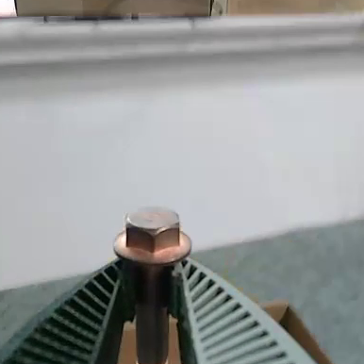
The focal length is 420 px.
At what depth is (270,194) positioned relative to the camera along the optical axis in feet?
1.806

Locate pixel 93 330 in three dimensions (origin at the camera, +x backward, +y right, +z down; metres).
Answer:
(-0.098, -0.021, 0.035)

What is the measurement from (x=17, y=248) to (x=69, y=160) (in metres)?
0.113

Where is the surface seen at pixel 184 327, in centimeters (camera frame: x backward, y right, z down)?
(-10.1, 0.1, 3.5)

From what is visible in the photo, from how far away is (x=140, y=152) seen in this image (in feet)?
1.542

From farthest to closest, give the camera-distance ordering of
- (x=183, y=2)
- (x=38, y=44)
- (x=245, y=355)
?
(x=183, y=2) > (x=38, y=44) > (x=245, y=355)

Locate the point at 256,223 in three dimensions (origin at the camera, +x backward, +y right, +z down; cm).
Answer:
(-55.7, 9.6, 5.4)

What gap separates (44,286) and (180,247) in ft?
1.306

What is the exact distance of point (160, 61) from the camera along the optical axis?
0.443 metres

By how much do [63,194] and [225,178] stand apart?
0.193 meters

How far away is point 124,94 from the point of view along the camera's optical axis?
0.443 m

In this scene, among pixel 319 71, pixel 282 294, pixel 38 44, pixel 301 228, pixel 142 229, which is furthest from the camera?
pixel 301 228

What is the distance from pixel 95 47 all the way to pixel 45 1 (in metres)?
0.058

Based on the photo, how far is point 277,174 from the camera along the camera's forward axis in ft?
1.782

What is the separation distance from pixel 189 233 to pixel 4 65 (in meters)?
0.278

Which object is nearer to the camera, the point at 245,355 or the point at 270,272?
the point at 245,355

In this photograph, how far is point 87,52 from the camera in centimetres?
39.5

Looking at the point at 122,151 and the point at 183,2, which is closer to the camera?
the point at 183,2

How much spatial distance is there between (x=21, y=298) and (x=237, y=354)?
1.381 feet

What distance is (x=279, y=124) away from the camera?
0.520 metres

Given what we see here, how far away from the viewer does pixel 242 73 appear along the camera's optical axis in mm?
481

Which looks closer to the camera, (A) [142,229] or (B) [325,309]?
(A) [142,229]

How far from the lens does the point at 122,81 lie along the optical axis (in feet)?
1.435
